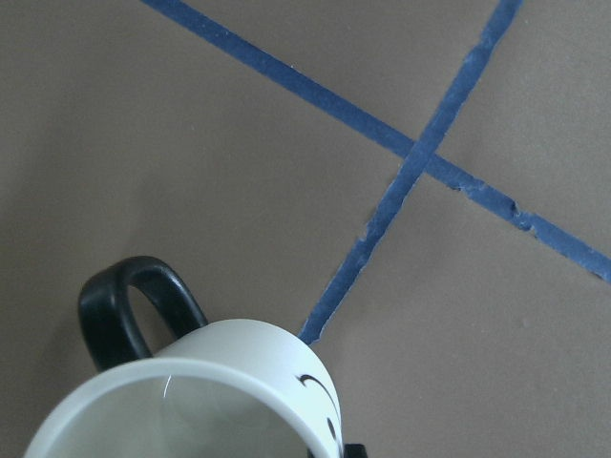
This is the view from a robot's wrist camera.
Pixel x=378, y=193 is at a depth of 20.3 cm.
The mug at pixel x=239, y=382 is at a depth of 12.0 cm.
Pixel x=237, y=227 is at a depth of 20.5 cm.
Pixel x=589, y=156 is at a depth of 20.1 cm.
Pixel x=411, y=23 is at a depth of 20.4 cm.
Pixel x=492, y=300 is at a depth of 20.1 cm.
